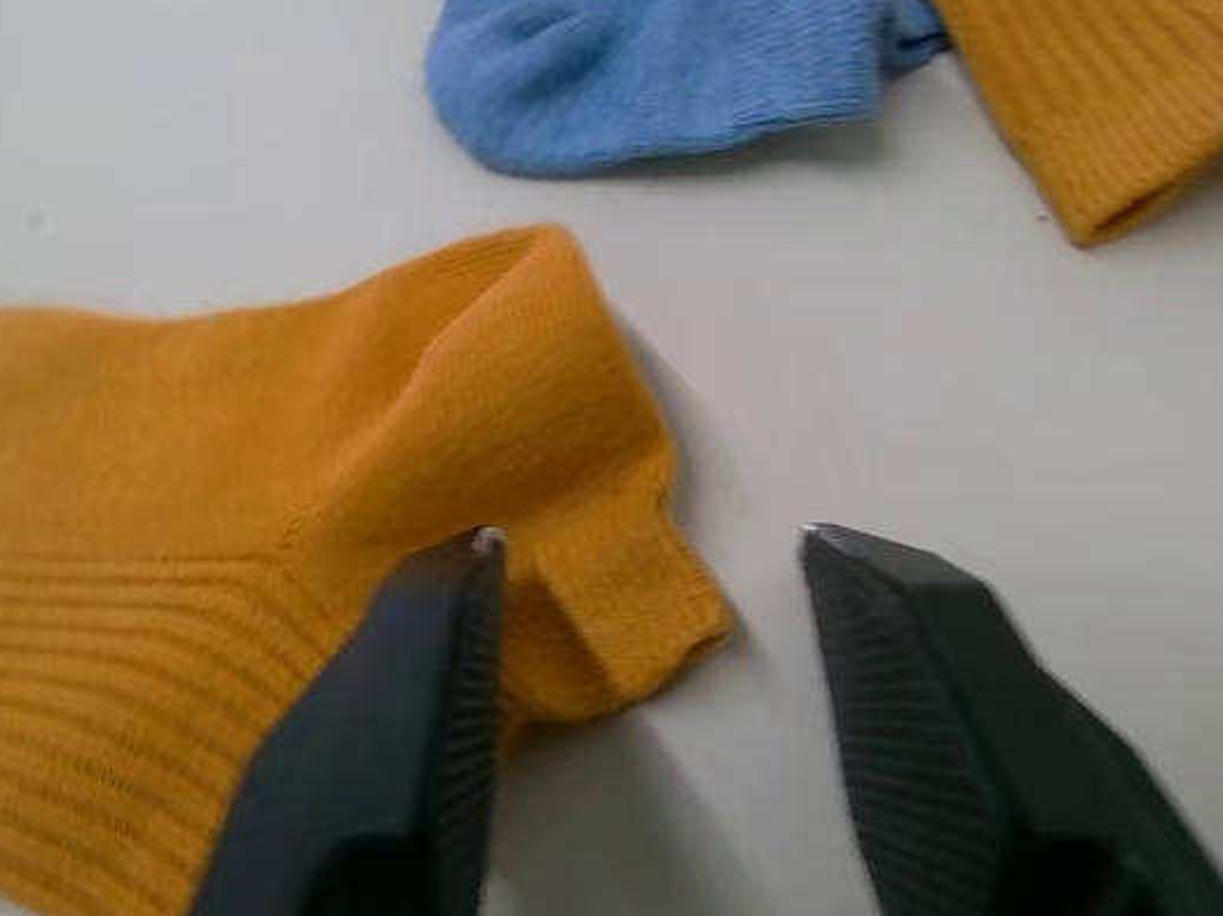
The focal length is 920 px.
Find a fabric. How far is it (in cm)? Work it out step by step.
Location: (612, 33)
Edges: (432, 39), (943, 39)
Apparent size = 943 - 432 = 511 px
Real size ≈ 8.3 cm
Distance from the camera = focal length × real size / apparent size = 920 × 8.3 / 511 = 14.9 cm
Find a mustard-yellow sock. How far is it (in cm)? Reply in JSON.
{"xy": [1132, 33], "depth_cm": 12.1}
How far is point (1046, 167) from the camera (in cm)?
12.1
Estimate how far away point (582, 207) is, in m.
0.137
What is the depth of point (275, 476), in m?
0.117
